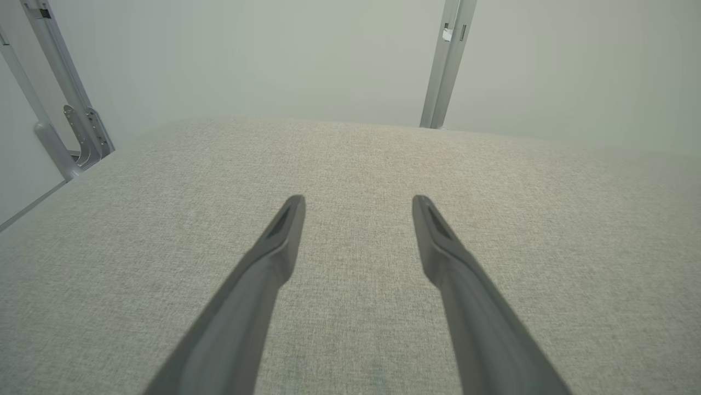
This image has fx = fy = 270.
| est. distance the spot at pixel column 225, row 319 to the spot at pixel column 132, row 112 (centimetres) | 98 |
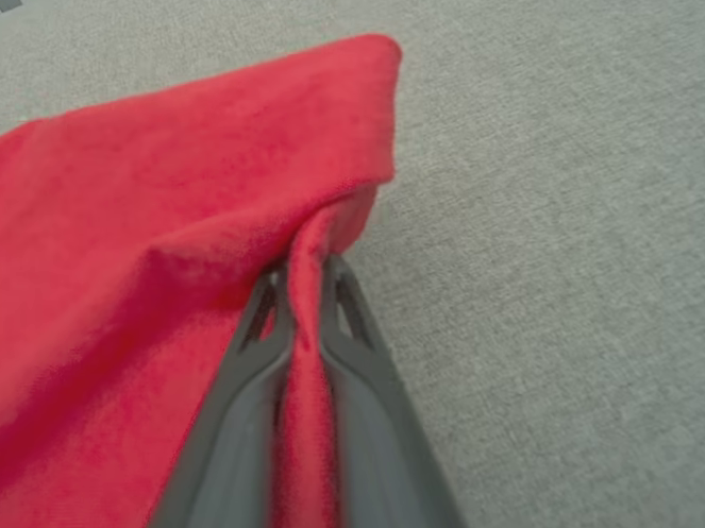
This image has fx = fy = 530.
| est. distance the spot at pixel column 479, row 63 to the spot at pixel column 564, row 194 (centimetres) | 7 |
